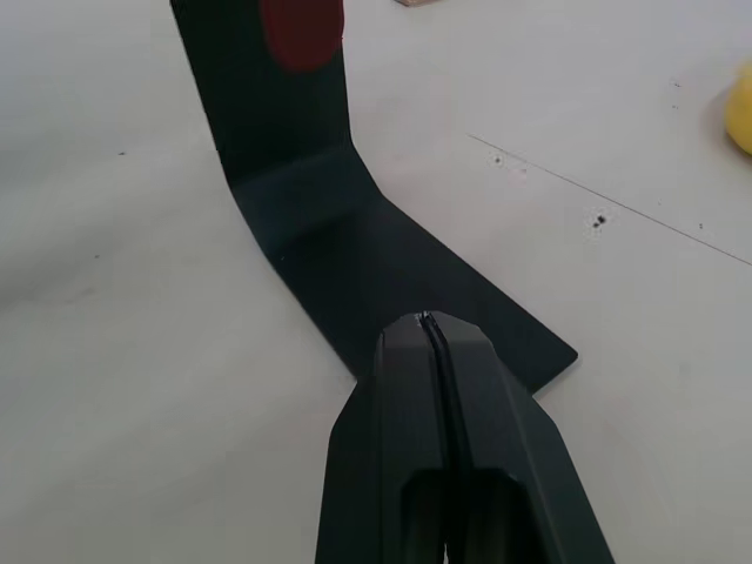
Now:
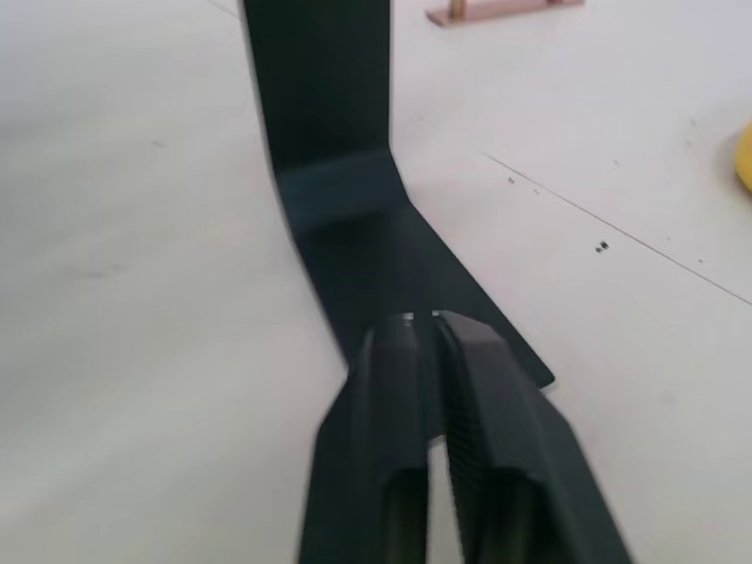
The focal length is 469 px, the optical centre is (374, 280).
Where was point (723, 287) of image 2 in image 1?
[733, 255]
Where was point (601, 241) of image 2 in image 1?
[597, 216]
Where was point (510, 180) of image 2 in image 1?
[496, 159]
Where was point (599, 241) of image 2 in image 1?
[596, 216]
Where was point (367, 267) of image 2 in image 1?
[347, 269]
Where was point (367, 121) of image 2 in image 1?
[332, 109]
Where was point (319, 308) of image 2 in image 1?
[298, 320]
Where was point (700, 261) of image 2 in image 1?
[705, 229]
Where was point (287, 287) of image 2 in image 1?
[261, 300]
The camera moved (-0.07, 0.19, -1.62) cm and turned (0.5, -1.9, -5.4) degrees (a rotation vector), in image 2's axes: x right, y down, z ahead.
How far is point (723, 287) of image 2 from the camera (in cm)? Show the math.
Same point in image 1: (733, 255)
Lens distortion: small
With the camera's turn undone = (733, 255) rotated by (-0.5, 1.9, 5.4) degrees = (759, 294)
Shift in x = 759 - 723 = 36 px
Pixels from centre = 759 - 374 = 385 px
Depth = (focal length * move right - pixels from centre * move ahead) / shift = (469 * (-0.07) - 385 * (-1.62)) / 36 = (-32.83 - (-623.7)) / 36 = 590.87 / 36 = 16.4 cm
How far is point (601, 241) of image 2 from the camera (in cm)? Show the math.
Same point in image 1: (597, 216)
Lens distortion: small
With the camera's turn undone = (597, 216) rotated by (-0.5, 1.9, 5.4) degrees = (621, 241)
Shift in x = 621 - 601 = 20 px
Pixels from centre = 621 - 374 = 247 px
Depth = (focal length * move right - pixels from centre * move ahead) / shift = (469 * (-0.07) - 247 * (-1.62)) / 20 = (-32.83 - (-400.14)) / 20 = 367.31 / 20 = 18.4 cm
